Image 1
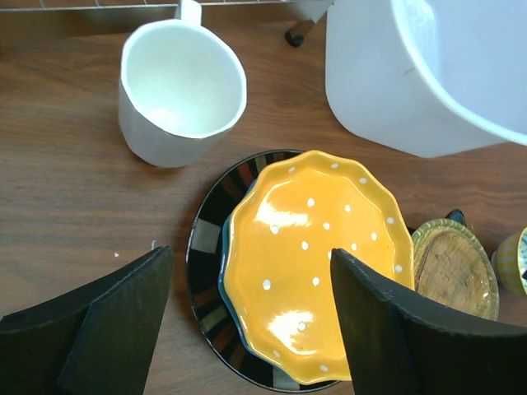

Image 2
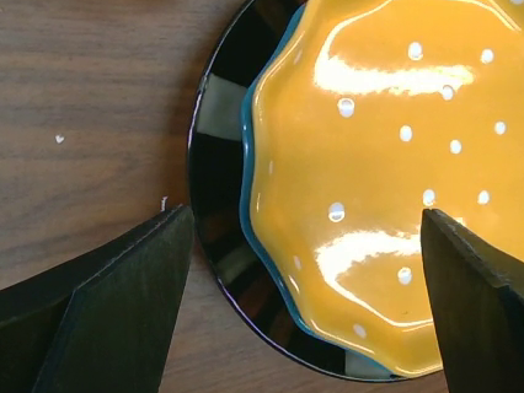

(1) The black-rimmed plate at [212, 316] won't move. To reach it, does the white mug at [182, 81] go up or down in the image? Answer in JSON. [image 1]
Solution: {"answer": "down"}
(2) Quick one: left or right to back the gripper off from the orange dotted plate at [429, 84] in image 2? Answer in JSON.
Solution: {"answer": "left"}
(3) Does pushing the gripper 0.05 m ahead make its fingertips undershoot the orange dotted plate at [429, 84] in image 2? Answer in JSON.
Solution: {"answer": true}
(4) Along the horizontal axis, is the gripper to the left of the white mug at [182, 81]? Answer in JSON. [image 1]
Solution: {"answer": false}
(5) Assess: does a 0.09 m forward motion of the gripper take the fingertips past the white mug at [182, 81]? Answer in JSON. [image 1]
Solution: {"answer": false}
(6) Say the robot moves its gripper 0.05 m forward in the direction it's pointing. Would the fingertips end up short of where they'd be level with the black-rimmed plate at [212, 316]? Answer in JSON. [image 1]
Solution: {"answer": false}
